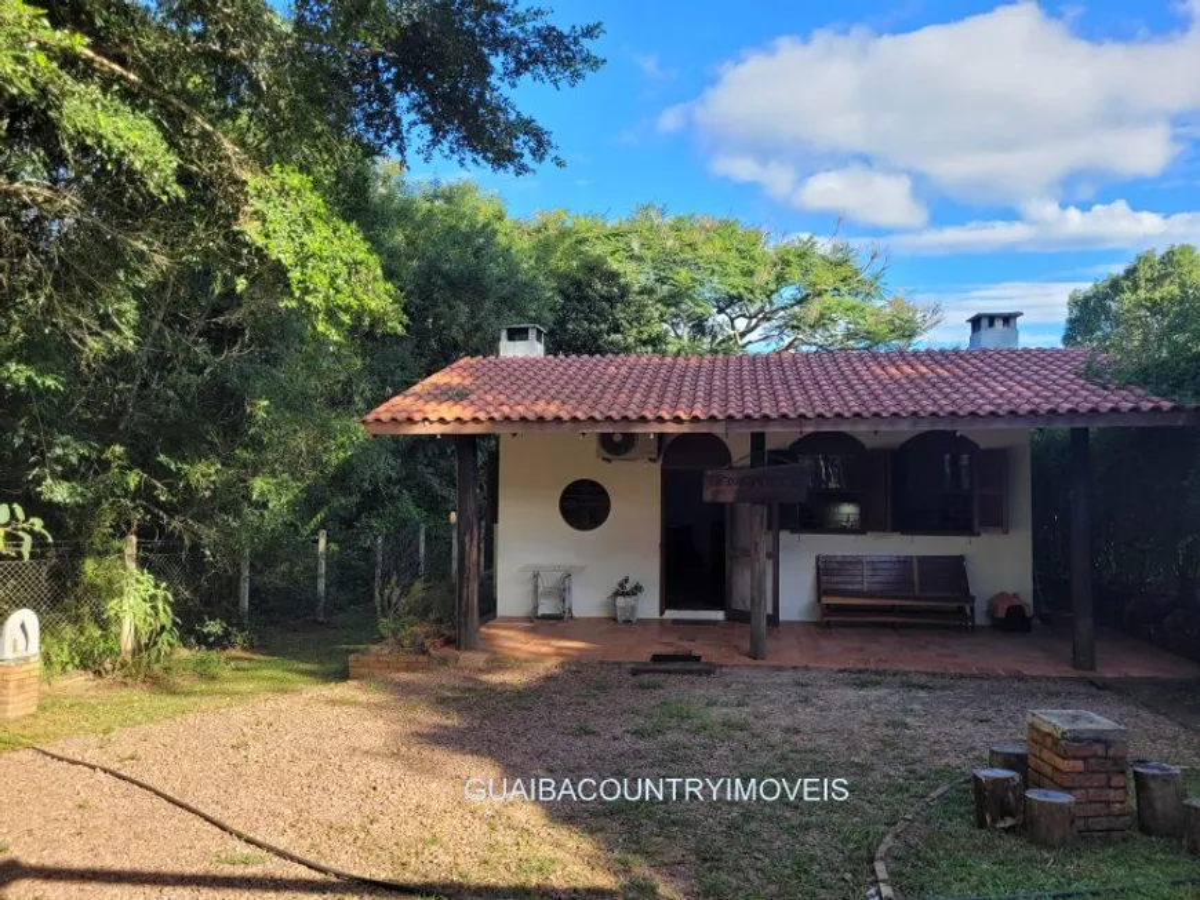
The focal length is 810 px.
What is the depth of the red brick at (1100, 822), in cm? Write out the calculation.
Opposite edges: (1075, 823), (1133, 824)
True size ~ 27.5 cm
Size in the image = sqrt((1133 - 1075)**2 + (824 - 823)**2) = 58 px
Distance from the camera = focal length * true size / size in the image = 810 * 27.5 / 58 = 384.1 cm
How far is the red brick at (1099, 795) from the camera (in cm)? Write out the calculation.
Opposite edges: (1070, 792), (1128, 794)
True size ~ 27.9 cm
Size in the image = sqrt((1128 - 1070)**2 + (794 - 792)**2) = 58 px
Distance from the camera = focal length * true size / size in the image = 810 * 27.9 / 58 = 389.6 cm
